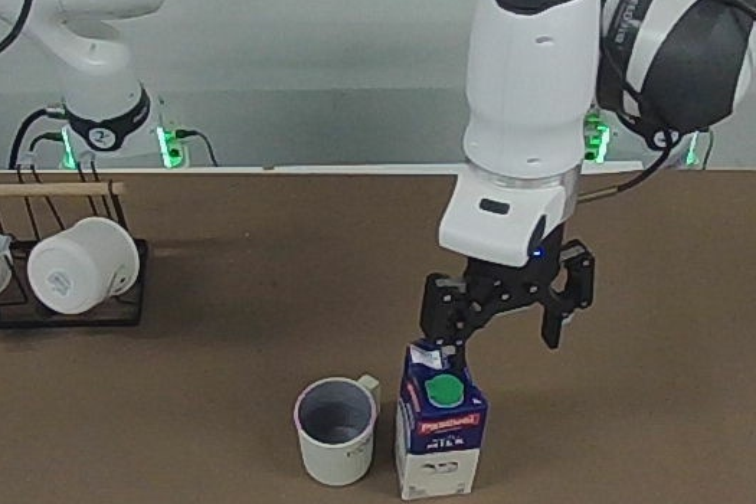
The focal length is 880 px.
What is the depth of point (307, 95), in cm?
190.4
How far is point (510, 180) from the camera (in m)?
0.616
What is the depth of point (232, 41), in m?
1.775
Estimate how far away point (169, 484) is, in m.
0.961
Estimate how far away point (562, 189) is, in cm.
62.7
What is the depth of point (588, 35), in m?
0.558
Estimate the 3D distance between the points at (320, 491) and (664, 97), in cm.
55.0
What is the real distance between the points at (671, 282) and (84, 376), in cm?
73.8
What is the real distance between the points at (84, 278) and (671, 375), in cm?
68.1
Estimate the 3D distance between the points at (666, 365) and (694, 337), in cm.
5.5
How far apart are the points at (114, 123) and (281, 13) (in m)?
0.606
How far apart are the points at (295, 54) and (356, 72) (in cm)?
13.3
